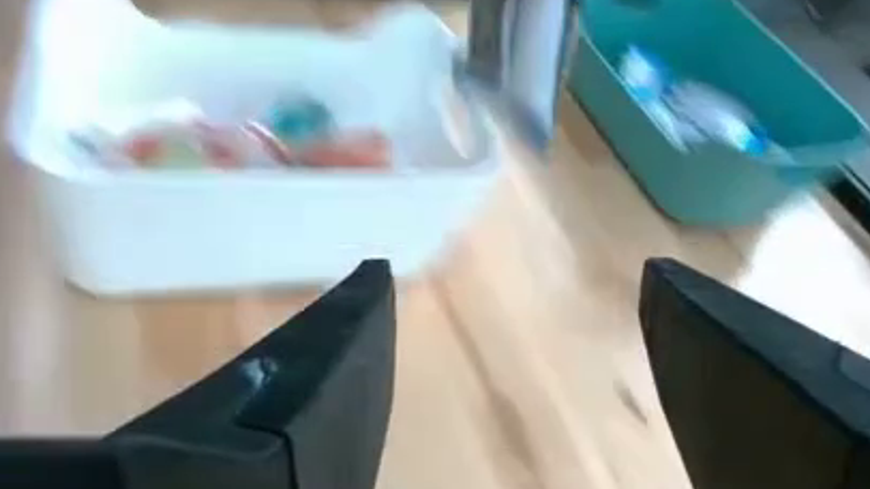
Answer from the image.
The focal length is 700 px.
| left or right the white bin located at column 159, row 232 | Left. |
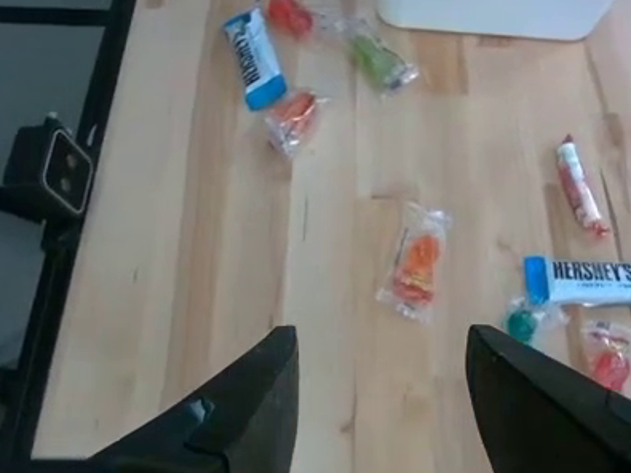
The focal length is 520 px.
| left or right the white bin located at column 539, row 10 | Right. |
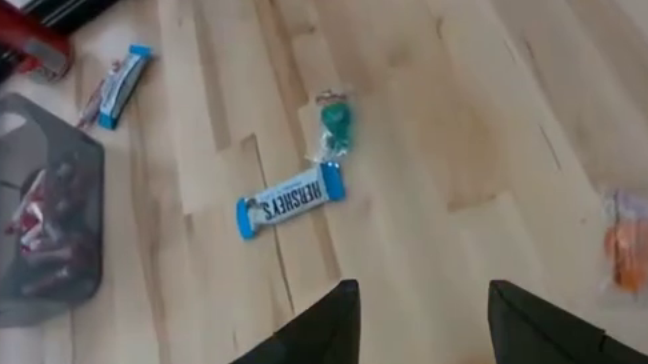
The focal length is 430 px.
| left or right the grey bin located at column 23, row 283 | Left. |
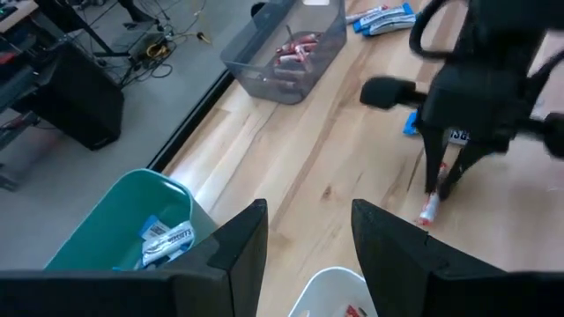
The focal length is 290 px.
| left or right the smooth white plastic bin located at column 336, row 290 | Right. |
